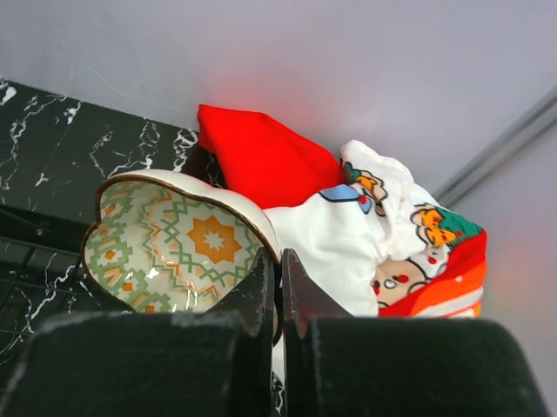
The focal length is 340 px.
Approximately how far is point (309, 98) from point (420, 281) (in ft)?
0.819

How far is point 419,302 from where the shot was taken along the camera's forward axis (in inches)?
14.78

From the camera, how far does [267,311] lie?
8.1 centimetres

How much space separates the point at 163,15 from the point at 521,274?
0.515 m

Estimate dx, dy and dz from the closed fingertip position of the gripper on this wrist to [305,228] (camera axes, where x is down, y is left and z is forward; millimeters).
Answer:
(-3, -25, 181)

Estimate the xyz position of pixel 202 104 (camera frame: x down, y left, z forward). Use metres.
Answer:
(-0.124, 0.092, 0.391)

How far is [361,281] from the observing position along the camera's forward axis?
332 millimetres

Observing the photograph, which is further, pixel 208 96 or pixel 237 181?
pixel 208 96

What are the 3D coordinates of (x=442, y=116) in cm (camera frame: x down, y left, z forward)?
(-12.7, -21.3, 45.0)

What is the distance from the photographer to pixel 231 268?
0.167 meters

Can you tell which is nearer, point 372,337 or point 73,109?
point 372,337

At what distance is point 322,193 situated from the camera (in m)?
0.355

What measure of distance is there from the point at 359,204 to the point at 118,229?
0.237 meters

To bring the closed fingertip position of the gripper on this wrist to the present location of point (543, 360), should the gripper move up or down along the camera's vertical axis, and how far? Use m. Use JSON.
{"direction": "down", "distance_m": 0.150}

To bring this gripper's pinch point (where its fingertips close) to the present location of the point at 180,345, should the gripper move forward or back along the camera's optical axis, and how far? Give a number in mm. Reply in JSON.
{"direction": "back", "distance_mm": 117}

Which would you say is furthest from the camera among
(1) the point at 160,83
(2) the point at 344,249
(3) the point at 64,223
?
(1) the point at 160,83

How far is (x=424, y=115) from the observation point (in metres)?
0.448

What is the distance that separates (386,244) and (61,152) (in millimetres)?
354

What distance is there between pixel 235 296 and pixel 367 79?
378 mm

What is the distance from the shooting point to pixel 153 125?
0.436 m

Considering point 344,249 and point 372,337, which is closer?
point 372,337

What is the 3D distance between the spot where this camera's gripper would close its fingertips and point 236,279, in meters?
0.031

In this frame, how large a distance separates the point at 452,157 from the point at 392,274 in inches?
10.20

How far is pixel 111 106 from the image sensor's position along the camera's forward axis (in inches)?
16.61

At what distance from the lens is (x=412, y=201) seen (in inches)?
15.07

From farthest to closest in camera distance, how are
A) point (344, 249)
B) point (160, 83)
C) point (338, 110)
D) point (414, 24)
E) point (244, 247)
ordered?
1. point (338, 110)
2. point (160, 83)
3. point (414, 24)
4. point (344, 249)
5. point (244, 247)

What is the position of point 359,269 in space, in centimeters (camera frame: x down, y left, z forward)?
(5.6, -7.5, 33.2)
